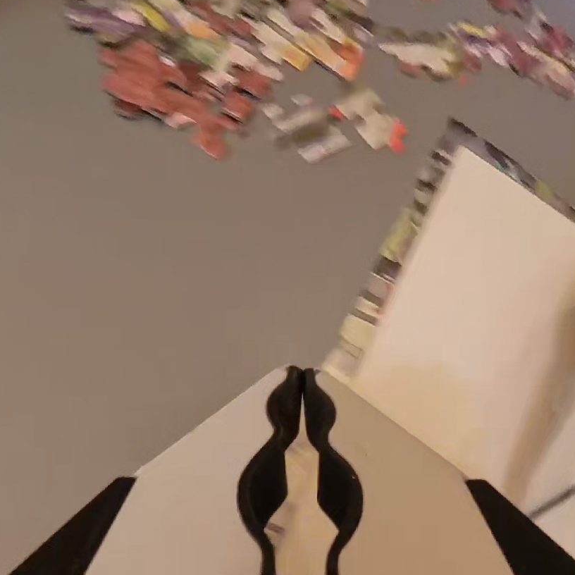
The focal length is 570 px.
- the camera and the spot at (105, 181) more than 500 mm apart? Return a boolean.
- false
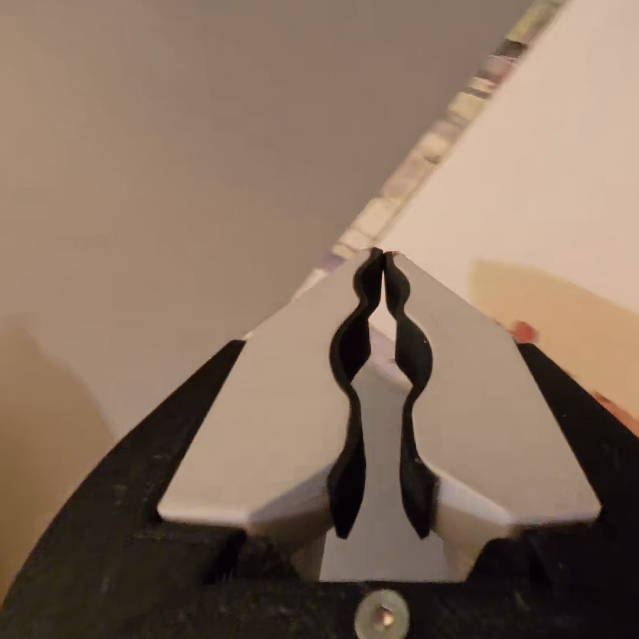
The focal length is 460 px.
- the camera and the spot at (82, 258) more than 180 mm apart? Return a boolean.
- true
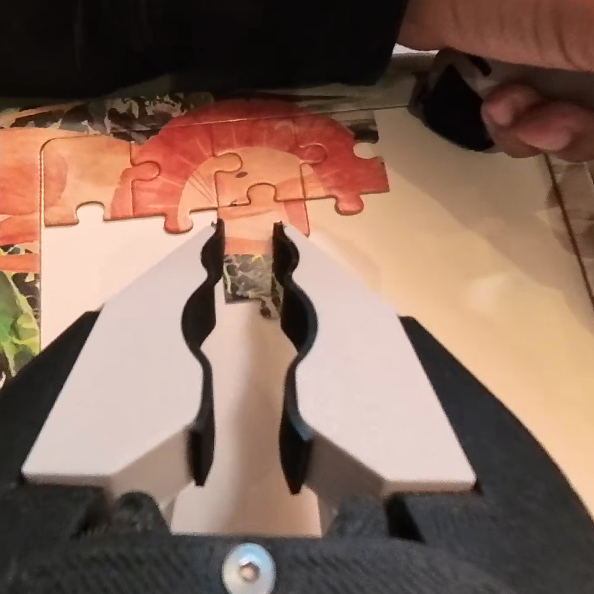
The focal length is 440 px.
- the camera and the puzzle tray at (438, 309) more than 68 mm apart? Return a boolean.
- true
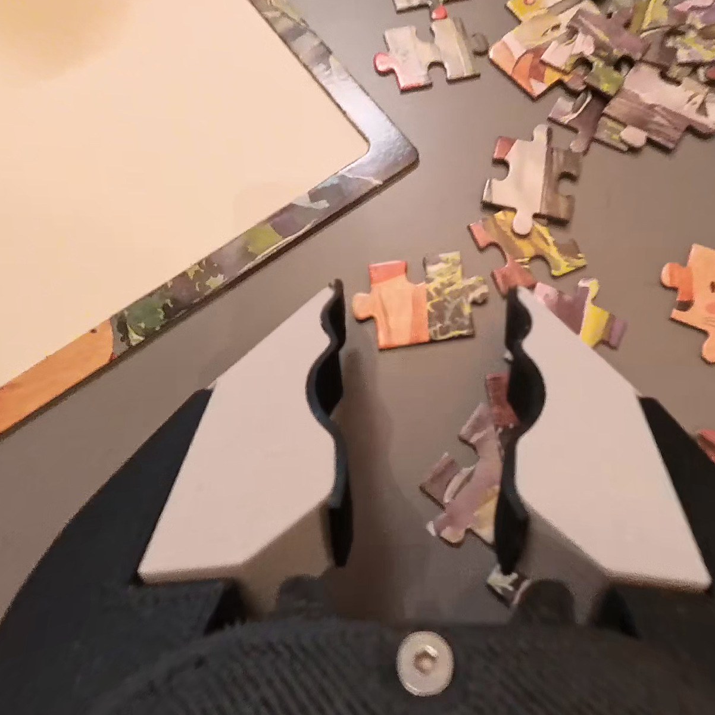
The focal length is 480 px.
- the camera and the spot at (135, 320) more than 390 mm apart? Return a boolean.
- false
